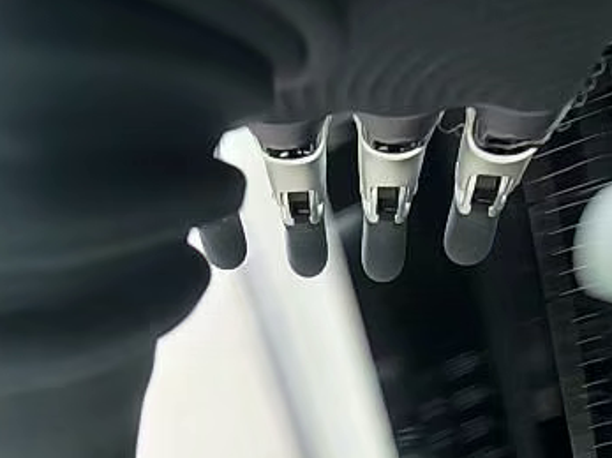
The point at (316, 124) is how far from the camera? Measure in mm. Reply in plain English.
Estimated at 116 millimeters.

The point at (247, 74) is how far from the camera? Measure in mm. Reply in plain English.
Estimated at 65 millimeters.

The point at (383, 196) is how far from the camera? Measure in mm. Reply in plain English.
Estimated at 166 millimeters.

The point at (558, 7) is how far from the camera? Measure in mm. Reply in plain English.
Estimated at 74 millimeters.

